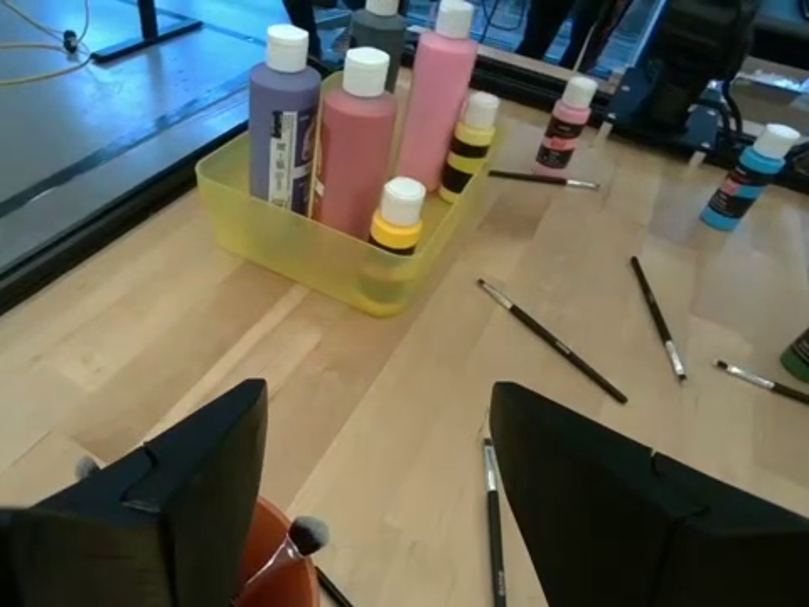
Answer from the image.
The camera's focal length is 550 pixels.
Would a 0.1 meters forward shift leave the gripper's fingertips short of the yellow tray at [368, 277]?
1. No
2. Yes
2. Yes
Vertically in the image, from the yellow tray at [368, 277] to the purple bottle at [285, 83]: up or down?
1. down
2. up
2. up
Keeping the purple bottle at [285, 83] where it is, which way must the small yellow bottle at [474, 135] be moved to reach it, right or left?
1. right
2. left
2. left
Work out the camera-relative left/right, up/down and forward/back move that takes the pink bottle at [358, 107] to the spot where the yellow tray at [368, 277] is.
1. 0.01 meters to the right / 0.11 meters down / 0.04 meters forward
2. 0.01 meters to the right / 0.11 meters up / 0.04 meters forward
1. 0.01 meters to the right / 0.11 meters down / 0.04 meters forward
